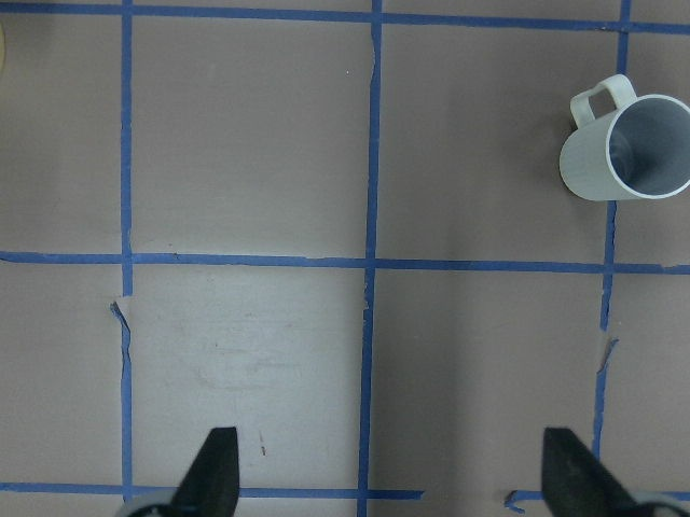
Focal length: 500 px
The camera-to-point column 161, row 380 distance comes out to 50.1 centimetres.
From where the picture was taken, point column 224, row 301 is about 49.7 centimetres away.
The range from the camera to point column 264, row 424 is 50.6 centimetres.
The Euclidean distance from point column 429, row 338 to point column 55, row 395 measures 38.0 centimetres.
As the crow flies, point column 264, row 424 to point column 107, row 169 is 29.7 centimetres.
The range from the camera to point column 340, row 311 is 50.0 centimetres.
